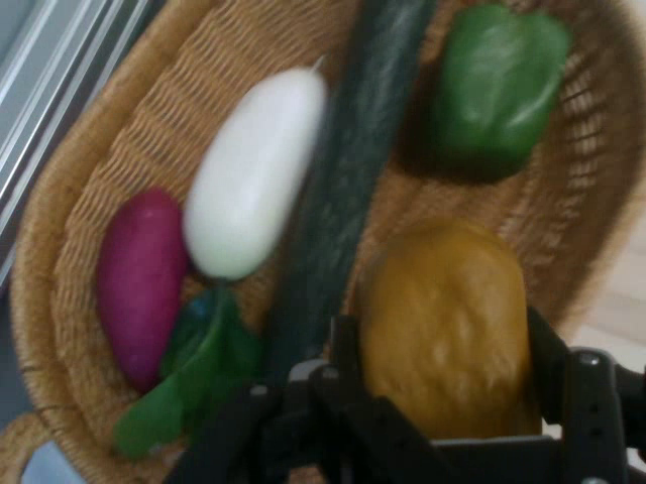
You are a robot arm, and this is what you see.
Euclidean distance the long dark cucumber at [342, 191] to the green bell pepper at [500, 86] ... 96 millimetres
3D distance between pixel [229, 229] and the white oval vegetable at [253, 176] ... 32 millimetres
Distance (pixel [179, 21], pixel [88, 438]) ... 235 millimetres
